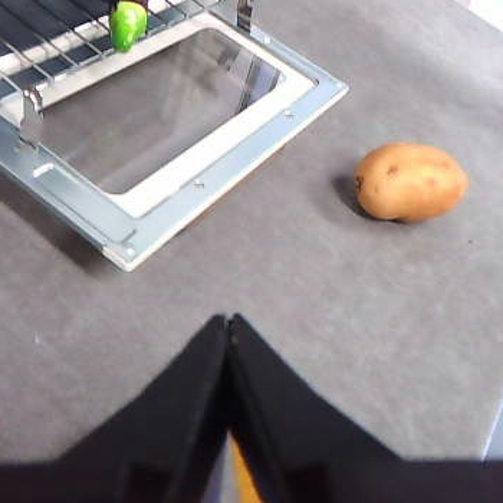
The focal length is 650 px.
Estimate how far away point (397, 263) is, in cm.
50.5
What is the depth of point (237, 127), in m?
0.482
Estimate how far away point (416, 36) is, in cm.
77.0
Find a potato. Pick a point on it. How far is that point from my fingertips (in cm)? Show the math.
Where the fingertips would meet: at (231, 361), depth ~ 12.3 cm
Potato: at (413, 183), depth ~ 50.0 cm
Forward = object depth - fingertip depth = 50.0 - 12.3 = 37.7 cm
Right of the fingertips ~ 14.2 cm
Down from the fingertips ~ -4.6 cm
Straight-line distance = sqrt(forward**2 + right**2 + down**2) = sqrt(37.7**2 + 14.2**2 + (-4.6)**2) = 40.5 cm
